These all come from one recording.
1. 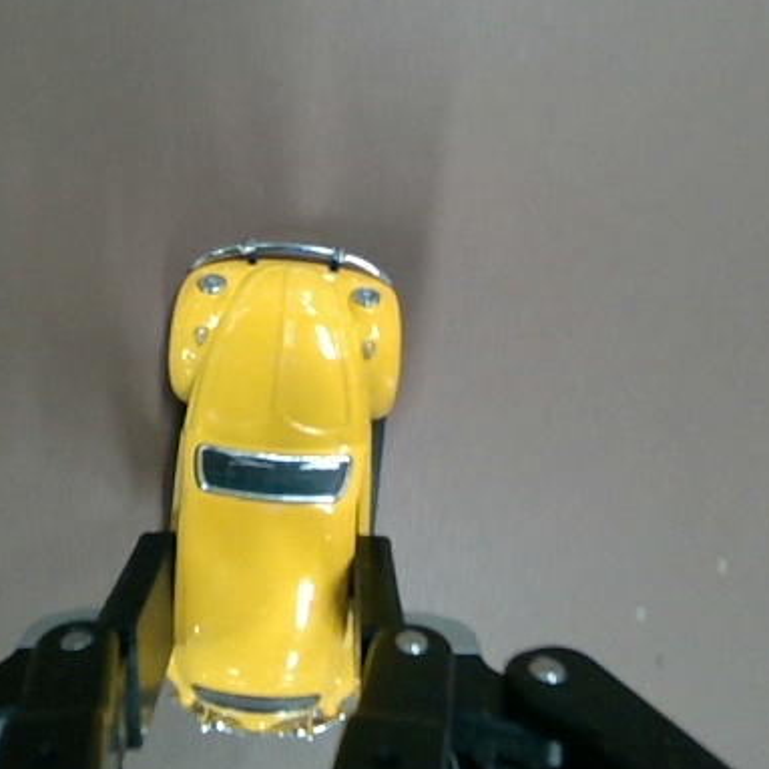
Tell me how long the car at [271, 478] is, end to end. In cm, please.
10.0

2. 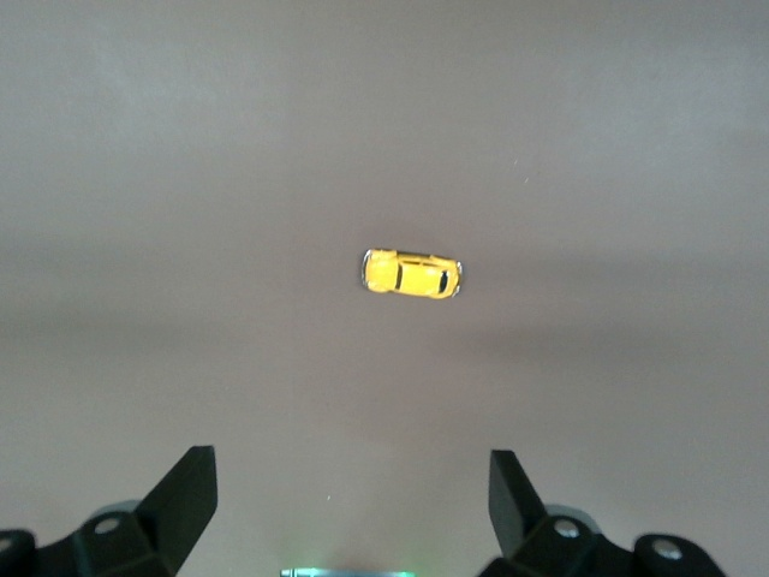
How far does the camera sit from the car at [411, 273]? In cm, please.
50.7

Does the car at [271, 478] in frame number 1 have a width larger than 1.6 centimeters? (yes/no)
Yes

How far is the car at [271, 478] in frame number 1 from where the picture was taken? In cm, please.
14.7

